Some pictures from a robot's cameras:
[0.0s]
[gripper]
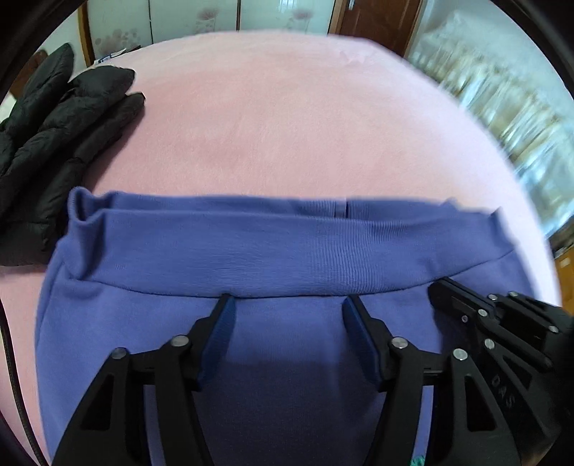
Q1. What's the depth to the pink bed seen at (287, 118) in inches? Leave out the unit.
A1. 9.7

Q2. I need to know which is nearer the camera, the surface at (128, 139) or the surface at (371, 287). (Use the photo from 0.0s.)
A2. surface at (371, 287)

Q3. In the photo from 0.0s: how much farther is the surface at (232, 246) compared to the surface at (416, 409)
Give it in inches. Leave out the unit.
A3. 3.3

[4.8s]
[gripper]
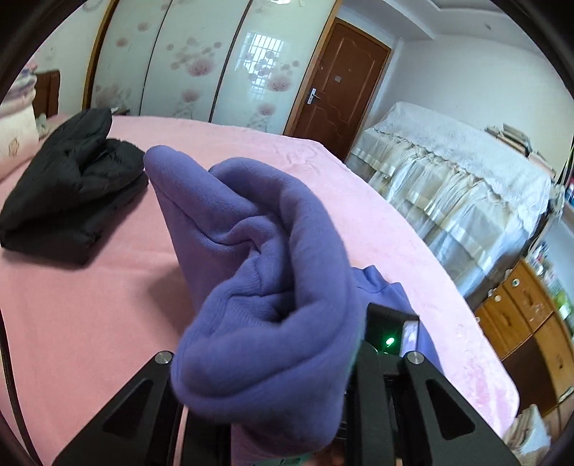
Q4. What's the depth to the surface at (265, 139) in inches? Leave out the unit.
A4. 42.4

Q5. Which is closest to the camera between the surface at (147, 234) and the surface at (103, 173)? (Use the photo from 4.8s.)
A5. surface at (103, 173)

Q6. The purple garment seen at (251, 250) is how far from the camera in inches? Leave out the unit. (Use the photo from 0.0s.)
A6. 4.9

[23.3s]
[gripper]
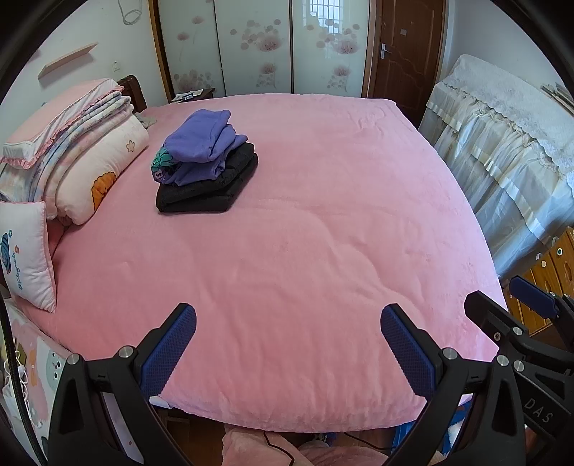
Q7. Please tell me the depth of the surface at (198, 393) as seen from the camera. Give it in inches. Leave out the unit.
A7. 13.5

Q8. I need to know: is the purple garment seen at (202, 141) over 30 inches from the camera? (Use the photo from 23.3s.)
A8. No

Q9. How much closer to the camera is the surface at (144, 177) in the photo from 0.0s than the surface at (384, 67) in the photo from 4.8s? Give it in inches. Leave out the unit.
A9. 69.2

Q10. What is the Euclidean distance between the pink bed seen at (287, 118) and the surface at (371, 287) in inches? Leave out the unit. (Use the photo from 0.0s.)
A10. 8.8

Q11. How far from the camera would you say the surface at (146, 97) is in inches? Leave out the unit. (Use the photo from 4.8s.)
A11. 51.8

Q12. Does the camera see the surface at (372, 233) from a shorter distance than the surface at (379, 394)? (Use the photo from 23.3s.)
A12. No

